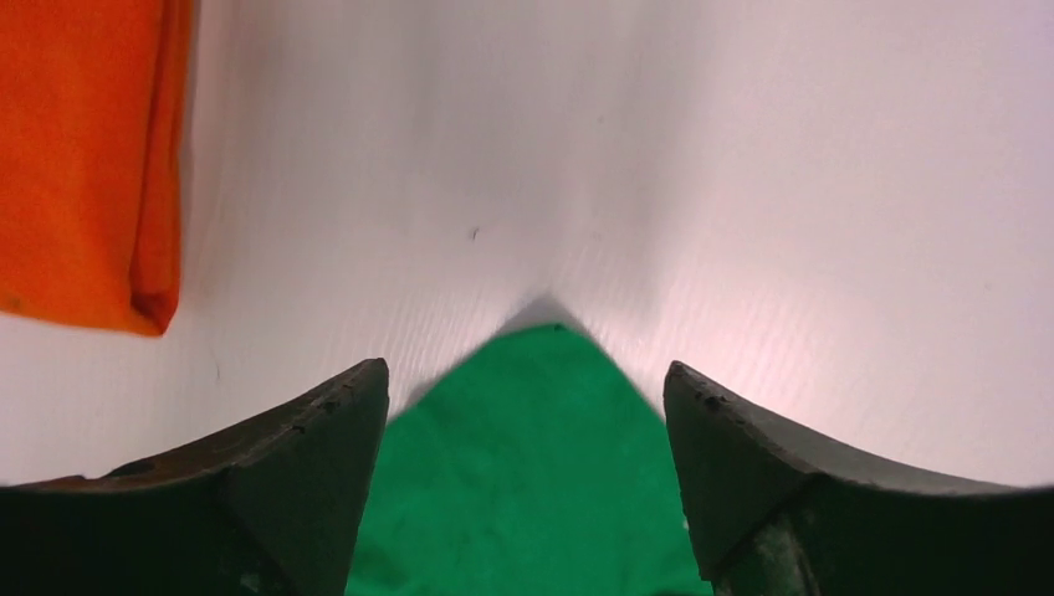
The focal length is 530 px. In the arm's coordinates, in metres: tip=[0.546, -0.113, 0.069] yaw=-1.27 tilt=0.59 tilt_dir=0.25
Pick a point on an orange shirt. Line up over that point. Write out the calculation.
Orange shirt: at (87, 149)
Spot straight below the gripper: (507, 306)
Error right in the image ≈ -0.121 m
Error up in the image ≈ 0.055 m
Image right, in the arm's axes = (cos(yaw), sin(yaw)) = (cos(-1.27), sin(-1.27)) = (0.296, -0.955)
Image up, in the arm's axes = (-sin(yaw), cos(yaw)) = (0.955, 0.296)
Move = error right * image right + error up * image up = -0.121 * (0.296, -0.955) + 0.055 * (0.955, 0.296) = (0.017, 0.132) m
New position = tip + move = (0.546, -0.113) + (0.017, 0.132) = (0.563, 0.019) m
Distance to move = sqrt(0.017^2 + 0.132^2) = 0.133 m
Lined up before the move (within 0.02 m)? 0.133 >= 0.02, so no
